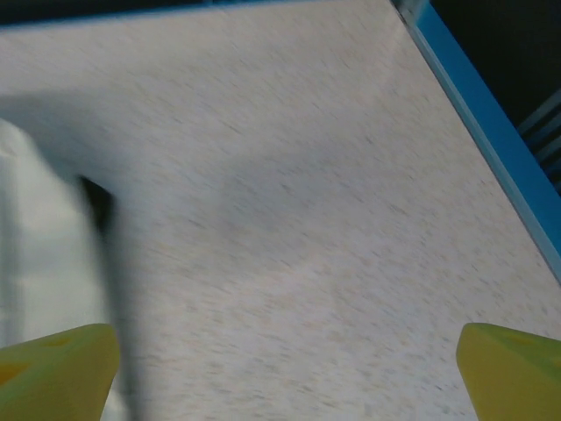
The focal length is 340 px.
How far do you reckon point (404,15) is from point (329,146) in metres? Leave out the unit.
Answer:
0.254
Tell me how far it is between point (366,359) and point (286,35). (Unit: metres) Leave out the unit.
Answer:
0.359
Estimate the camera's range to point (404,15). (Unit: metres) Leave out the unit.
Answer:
0.453
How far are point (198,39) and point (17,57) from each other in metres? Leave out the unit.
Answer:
0.189
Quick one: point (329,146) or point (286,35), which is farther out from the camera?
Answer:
point (286,35)
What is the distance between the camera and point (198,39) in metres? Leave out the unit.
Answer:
0.390
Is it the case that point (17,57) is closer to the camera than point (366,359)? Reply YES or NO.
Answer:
NO
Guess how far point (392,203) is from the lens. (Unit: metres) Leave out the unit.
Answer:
0.321
